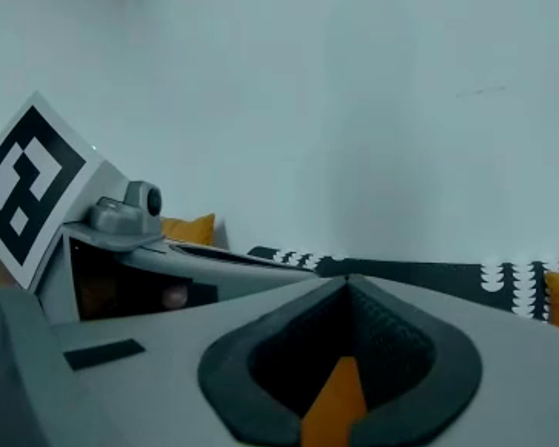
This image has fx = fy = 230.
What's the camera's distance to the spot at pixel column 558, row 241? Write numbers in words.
twenty-seven centimetres
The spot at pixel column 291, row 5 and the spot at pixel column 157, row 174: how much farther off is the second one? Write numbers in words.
eighty-two centimetres
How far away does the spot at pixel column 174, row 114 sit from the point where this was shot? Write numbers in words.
ninety-seven centimetres
